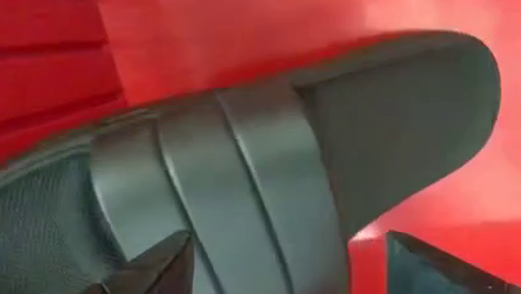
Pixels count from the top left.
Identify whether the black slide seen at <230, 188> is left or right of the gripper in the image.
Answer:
Left.
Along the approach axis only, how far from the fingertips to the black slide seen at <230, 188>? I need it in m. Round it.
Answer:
0.03 m.
